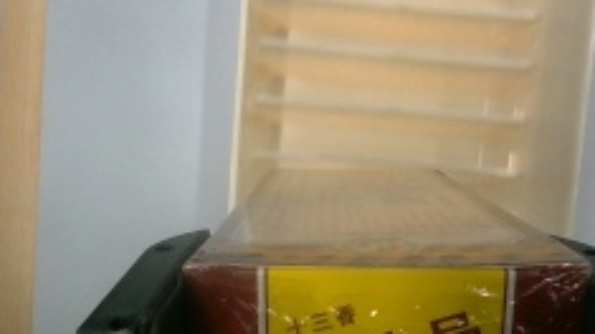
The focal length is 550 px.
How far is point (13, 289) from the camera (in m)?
0.323
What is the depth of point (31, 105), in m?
0.306
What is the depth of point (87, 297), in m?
0.314
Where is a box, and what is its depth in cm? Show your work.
Pixel: (381, 294)
Edge pixels: (185, 285), (583, 290)
Size in the image = sqrt((583 - 185)^2 + (290 - 285)^2) = 398 px
Real size ≈ 5.8 cm
Distance from the camera = focal length * real size / size in the image = 550 * 5.8 / 398 = 8.0 cm
